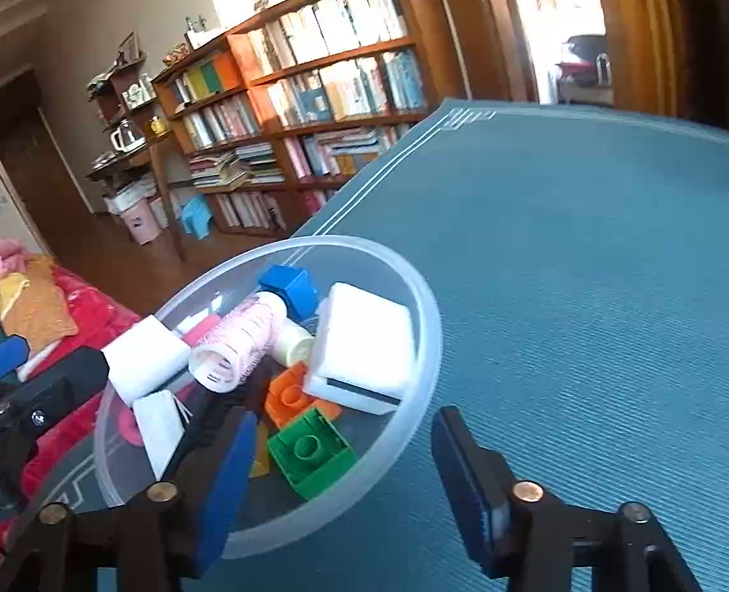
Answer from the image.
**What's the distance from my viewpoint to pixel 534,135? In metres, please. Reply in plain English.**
Somewhere near 0.403 meters.

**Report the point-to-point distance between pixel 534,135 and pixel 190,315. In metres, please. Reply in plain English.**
I'd say 0.411 meters.

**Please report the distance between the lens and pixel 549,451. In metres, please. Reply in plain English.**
Looks like 0.153 meters.

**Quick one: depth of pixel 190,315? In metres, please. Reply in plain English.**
Roughly 0.287 meters.

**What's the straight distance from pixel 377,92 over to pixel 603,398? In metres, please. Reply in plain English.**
My estimate is 1.323 meters.

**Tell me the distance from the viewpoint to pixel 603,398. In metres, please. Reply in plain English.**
Roughly 0.163 meters from the viewpoint.

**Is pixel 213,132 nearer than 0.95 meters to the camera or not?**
nope

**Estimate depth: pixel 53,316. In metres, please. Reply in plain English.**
It's about 0.986 meters away.

